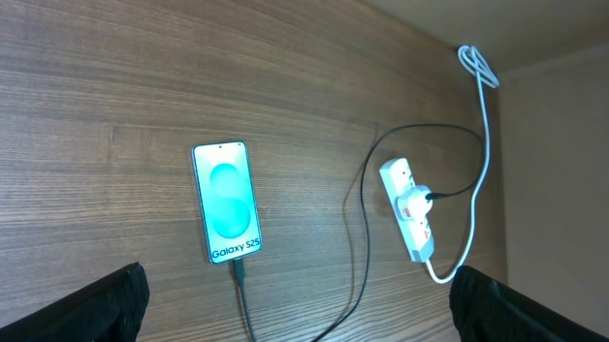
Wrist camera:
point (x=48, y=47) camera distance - 30cm.
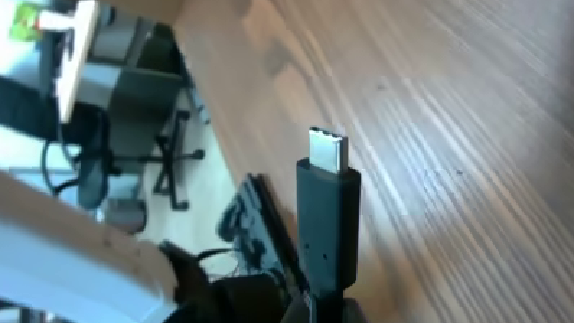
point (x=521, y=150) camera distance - 28cm.
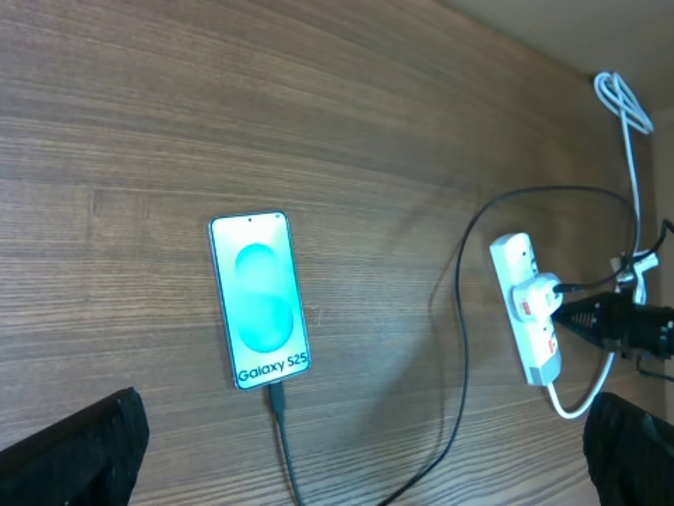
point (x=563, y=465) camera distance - 62cm.
